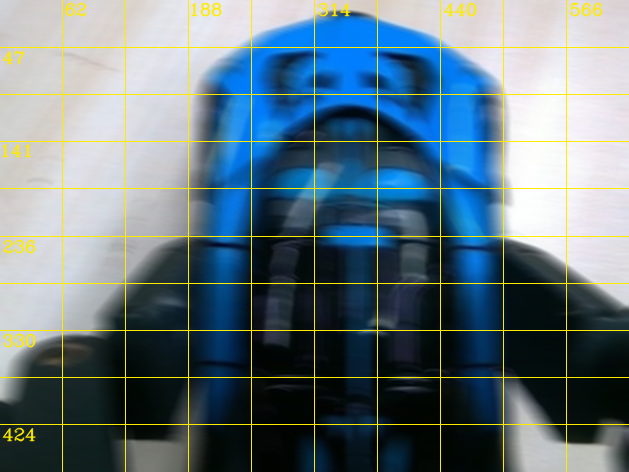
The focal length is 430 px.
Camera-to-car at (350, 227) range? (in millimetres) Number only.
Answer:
77
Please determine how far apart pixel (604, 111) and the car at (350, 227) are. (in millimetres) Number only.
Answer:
107
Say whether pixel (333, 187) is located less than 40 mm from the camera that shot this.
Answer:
Nope.
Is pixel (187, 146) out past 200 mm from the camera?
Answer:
Nope.
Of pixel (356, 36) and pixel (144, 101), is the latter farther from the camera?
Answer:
Yep.
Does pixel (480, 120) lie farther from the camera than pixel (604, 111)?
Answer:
Nope.
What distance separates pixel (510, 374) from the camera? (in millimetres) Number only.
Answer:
81
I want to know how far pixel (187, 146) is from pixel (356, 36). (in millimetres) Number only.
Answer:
63
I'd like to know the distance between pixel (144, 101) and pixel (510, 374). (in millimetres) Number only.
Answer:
126
